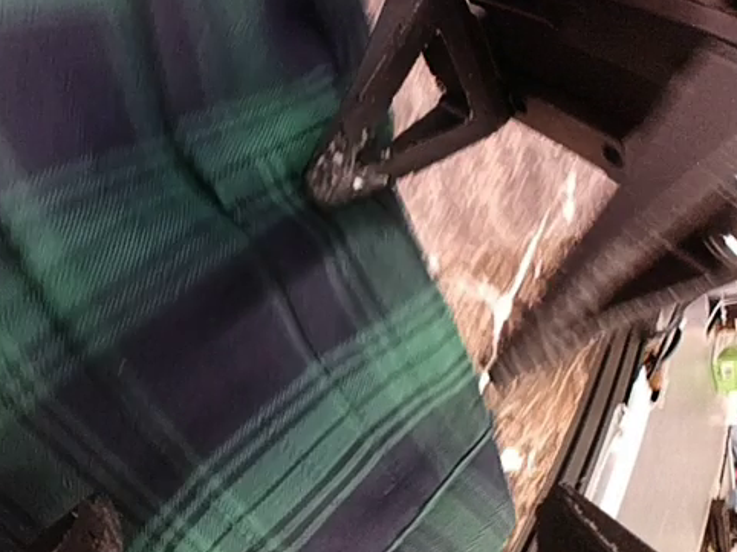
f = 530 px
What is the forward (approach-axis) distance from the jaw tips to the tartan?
Approx. 4.9 cm.
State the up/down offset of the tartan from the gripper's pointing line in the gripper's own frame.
Up by 2.3 cm.
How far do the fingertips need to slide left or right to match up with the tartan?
Left by 5.8 cm.
